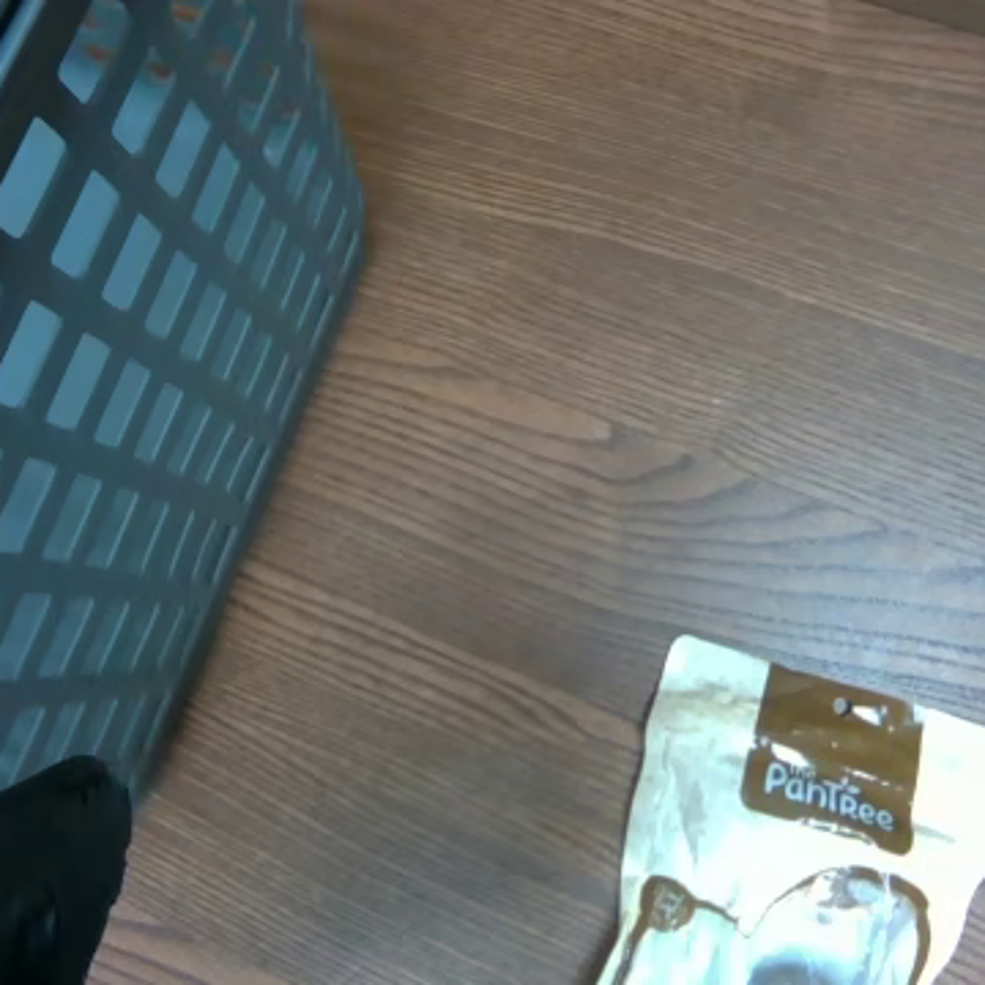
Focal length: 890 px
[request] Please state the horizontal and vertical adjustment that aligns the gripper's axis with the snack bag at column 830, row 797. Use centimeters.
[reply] right 10, down 20
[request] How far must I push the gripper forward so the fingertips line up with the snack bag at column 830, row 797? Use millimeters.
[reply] 201
